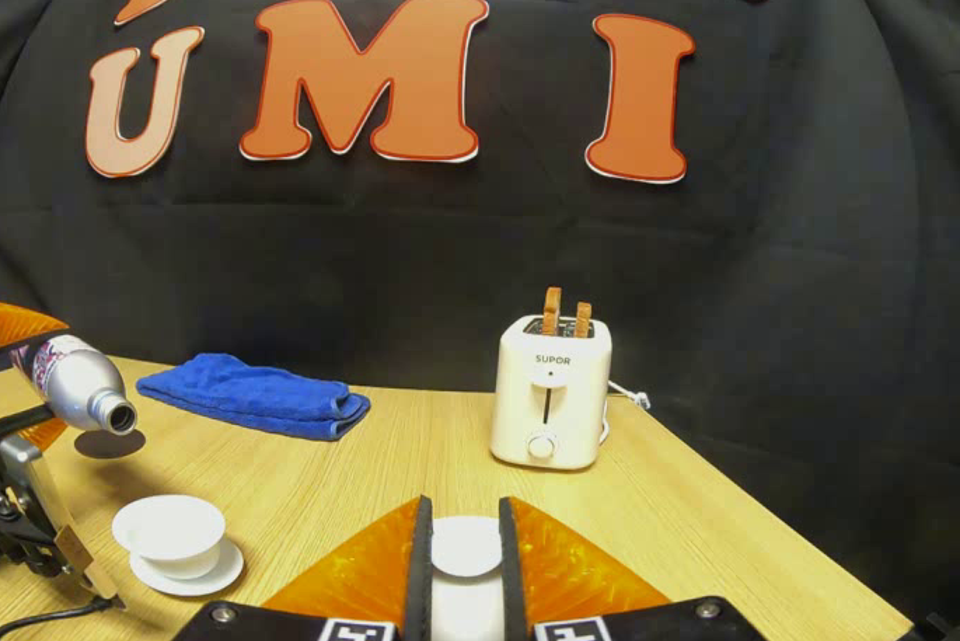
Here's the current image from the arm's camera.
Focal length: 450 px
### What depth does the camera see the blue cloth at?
599 mm

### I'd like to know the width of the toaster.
119 mm

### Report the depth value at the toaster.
438 mm

